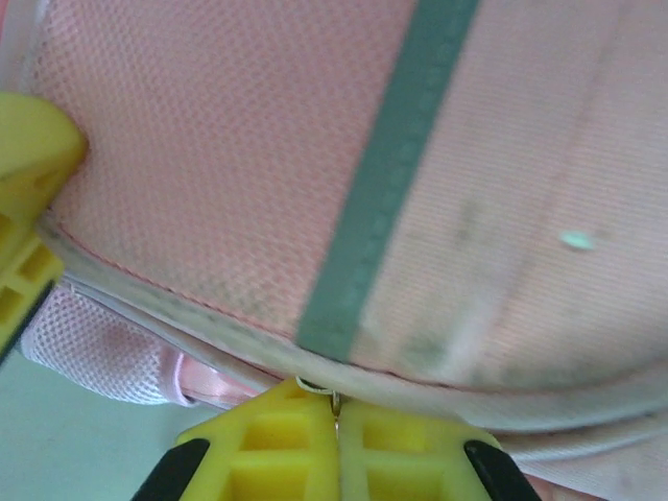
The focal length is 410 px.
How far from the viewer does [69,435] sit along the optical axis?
0.829 ft

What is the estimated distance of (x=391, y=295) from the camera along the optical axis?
0.07 m

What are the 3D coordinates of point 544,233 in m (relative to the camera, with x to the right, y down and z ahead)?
(0.035, -0.003, 0.066)

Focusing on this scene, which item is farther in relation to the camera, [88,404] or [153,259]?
[88,404]

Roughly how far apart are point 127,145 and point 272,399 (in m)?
0.06

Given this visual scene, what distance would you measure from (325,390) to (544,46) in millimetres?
71

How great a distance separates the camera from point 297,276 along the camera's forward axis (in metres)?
0.08

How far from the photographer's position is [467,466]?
0.06m

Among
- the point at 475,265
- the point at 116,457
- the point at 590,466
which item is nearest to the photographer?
the point at 475,265

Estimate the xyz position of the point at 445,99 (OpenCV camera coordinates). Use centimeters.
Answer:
(2.0, -2.6, 7.2)

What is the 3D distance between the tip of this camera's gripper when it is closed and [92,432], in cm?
22.7

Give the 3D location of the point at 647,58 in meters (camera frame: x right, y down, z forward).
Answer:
(0.050, -0.030, 0.064)

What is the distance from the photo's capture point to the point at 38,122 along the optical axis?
8.6 centimetres

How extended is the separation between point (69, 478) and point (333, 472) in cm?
27.7

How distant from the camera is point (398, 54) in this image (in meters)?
0.07

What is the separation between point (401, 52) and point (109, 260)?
7.4cm

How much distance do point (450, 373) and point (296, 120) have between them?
2.14 inches

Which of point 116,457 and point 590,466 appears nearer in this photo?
point 590,466

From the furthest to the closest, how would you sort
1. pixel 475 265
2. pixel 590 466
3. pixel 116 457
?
pixel 116 457, pixel 590 466, pixel 475 265

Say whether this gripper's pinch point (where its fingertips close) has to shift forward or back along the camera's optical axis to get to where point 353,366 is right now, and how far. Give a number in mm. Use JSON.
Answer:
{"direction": "back", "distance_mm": 22}

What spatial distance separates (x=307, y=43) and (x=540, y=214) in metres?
0.05

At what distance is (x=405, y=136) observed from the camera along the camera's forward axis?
0.07 metres

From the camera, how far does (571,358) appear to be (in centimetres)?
6.7

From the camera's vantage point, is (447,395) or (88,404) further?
(88,404)

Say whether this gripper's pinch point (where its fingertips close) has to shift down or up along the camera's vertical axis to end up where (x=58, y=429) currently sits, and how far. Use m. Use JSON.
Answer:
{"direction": "down", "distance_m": 0.079}

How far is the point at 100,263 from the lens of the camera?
90 mm

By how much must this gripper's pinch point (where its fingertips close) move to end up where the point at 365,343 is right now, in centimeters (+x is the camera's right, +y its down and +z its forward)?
(0.5, -1.7, -2.2)
